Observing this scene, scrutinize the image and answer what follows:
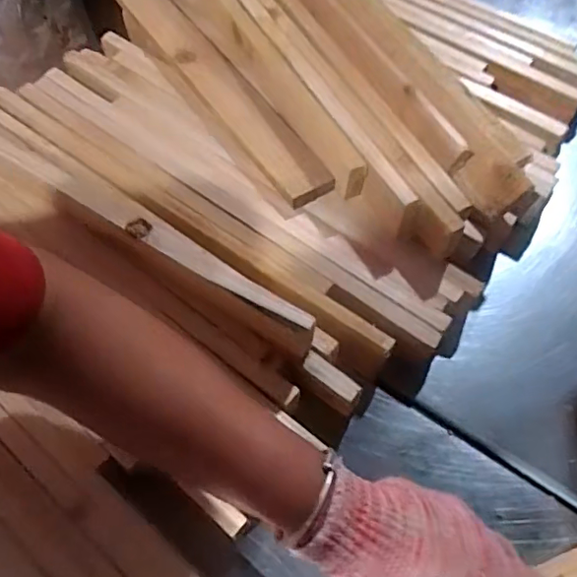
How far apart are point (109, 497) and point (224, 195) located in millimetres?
287

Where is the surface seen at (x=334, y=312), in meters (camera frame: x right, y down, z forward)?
(0.039, 0.022, 0.471)

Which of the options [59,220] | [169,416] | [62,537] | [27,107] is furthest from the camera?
[27,107]

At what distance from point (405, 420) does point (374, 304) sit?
0.337ft

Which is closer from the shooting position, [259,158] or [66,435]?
[66,435]

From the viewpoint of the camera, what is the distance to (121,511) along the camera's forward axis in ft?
1.305

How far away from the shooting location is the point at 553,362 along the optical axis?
507 mm

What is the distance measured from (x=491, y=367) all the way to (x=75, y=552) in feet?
1.235

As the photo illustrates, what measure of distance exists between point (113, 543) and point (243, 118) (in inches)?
16.13

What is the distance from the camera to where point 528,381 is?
0.500 meters

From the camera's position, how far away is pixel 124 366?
31.5 centimetres

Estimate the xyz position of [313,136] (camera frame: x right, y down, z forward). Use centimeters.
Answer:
(2.3, -14.6, 53.7)

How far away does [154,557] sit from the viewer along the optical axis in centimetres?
38.2

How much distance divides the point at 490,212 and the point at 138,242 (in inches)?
12.39

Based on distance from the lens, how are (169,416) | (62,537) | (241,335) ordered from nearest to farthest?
1. (169,416)
2. (62,537)
3. (241,335)

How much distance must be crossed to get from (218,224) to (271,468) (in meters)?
0.273

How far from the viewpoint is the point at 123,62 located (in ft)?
2.076

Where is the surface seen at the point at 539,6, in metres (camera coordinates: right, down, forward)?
(0.330, -0.371, 0.744)

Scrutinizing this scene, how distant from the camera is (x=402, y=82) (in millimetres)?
540

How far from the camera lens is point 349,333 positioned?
461mm

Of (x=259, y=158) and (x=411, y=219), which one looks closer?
(x=411, y=219)

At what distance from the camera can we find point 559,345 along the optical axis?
516 mm

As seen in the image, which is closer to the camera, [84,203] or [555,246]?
[84,203]
